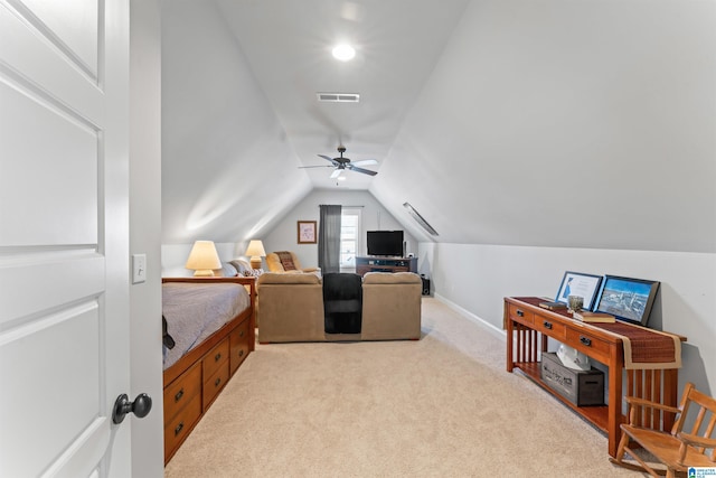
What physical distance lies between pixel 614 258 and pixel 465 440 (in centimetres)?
174

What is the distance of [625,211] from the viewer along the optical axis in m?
2.07

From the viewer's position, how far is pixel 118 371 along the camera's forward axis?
81 centimetres

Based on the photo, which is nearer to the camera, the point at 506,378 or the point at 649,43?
the point at 649,43

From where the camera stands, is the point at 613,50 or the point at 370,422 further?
the point at 370,422

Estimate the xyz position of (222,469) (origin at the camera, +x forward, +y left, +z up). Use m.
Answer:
(1.78, 0.74, -1.25)

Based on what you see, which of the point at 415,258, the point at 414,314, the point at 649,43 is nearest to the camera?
the point at 649,43

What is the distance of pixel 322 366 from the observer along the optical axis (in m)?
3.20

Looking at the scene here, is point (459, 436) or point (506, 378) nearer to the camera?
point (459, 436)

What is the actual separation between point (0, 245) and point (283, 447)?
6.42 feet

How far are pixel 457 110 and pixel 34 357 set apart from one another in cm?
290

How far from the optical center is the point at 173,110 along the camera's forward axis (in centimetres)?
239

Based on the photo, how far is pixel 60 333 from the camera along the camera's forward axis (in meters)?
0.60

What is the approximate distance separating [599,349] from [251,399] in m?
2.45

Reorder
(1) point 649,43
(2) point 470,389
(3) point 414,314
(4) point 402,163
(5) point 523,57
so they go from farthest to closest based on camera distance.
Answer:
(4) point 402,163, (3) point 414,314, (2) point 470,389, (5) point 523,57, (1) point 649,43

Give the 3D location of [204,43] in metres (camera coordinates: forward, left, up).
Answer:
(2.12, 1.00, 1.27)

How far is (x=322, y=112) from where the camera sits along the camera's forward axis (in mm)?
3500

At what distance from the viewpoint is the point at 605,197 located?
2119 mm

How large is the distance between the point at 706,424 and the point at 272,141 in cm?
439

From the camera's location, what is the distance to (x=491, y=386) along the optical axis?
9.13 feet

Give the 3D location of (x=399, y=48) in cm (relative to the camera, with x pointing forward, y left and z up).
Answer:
(235, -30, 137)

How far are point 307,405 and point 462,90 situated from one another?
2680 millimetres

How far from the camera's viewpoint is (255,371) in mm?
3098
